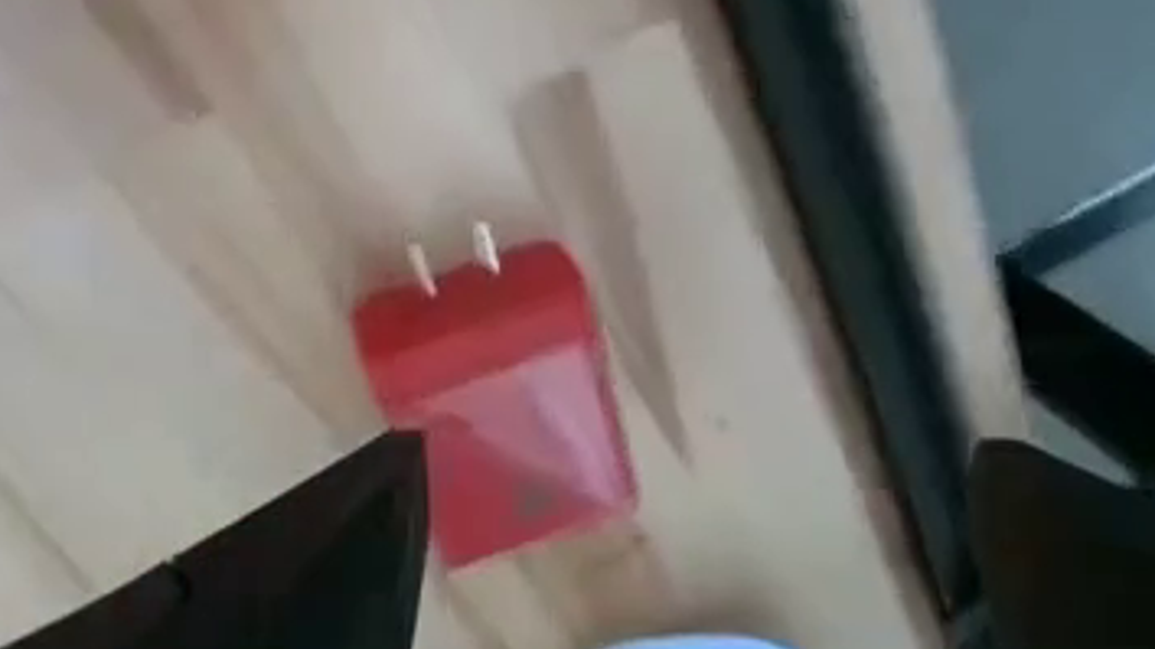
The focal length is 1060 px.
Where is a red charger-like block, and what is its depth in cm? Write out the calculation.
Pixel: (484, 347)
Opposite edges: (456, 272), (542, 536)
Size in pixels = sqrt((542 - 456)**2 + (536 - 272)**2) = 278 px
Actual size ~ 5.8 cm
Depth = focal length * actual size / size in pixels = 1060 * 5.8 / 278 = 22.1 cm
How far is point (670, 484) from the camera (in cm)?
26.8
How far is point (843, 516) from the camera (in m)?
0.294
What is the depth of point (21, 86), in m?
0.181
